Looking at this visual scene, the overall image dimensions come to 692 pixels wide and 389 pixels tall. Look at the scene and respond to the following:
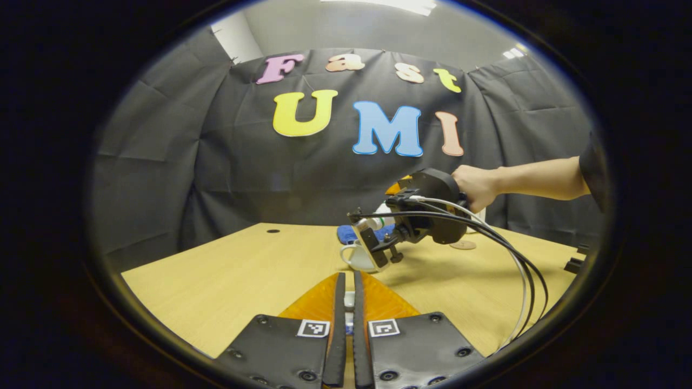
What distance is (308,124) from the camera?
777 mm

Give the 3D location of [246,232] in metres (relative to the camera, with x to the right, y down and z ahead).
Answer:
(-0.442, 0.168, 0.641)

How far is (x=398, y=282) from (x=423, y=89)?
1103 mm

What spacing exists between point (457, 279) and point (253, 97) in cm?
124.3

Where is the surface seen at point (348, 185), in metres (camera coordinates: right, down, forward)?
(-0.004, -0.067, 0.828)

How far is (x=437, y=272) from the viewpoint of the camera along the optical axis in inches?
12.55

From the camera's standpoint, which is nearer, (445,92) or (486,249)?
(486,249)

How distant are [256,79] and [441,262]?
137.2cm

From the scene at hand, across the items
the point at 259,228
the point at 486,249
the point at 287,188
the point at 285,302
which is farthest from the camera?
the point at 287,188

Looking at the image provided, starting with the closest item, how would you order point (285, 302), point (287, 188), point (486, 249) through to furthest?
point (285, 302) → point (486, 249) → point (287, 188)

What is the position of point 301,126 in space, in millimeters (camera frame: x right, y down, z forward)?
(-235, -398, 775)

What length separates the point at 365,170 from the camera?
0.822 m

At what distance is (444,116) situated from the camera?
80.5 centimetres

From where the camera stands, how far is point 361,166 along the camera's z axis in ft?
2.687

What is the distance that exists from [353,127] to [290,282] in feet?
2.559

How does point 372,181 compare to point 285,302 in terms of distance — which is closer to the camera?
point 285,302

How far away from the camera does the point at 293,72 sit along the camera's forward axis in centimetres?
75.7

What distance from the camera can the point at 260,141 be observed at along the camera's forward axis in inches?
29.60

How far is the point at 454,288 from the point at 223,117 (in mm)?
1259

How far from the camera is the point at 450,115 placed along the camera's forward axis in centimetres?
80.4

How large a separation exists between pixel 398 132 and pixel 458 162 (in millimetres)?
403

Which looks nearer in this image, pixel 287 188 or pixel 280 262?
pixel 280 262

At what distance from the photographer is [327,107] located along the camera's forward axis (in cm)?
78.1
